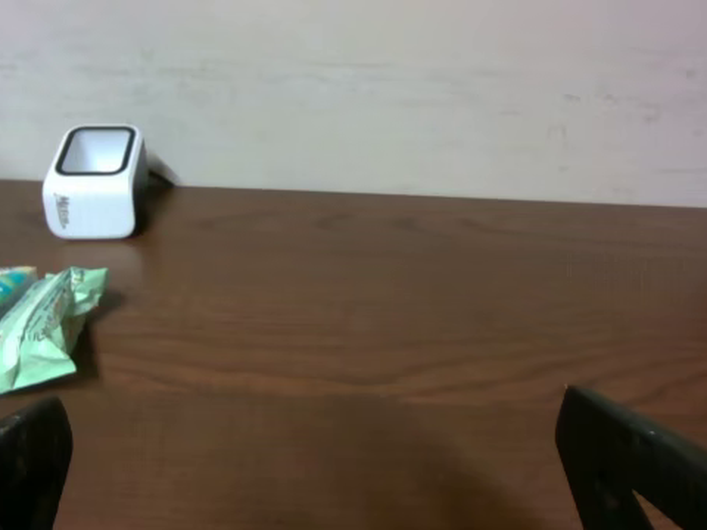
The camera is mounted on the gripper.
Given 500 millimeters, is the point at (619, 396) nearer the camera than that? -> yes
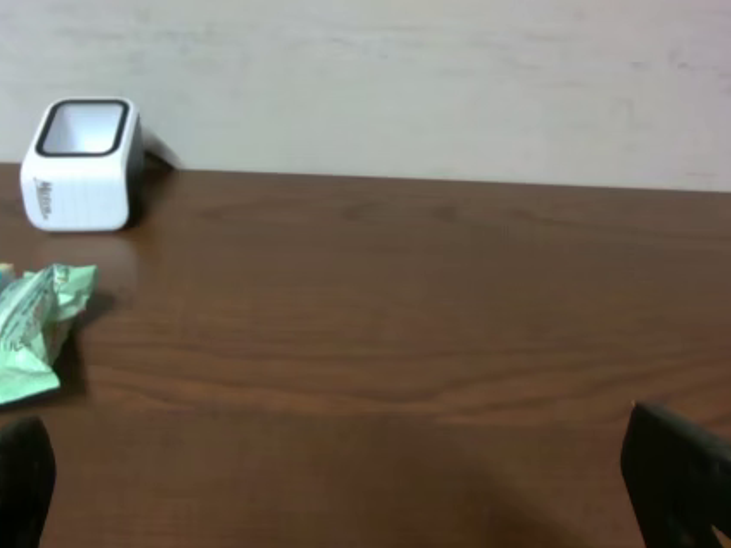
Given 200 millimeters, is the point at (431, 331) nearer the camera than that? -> no
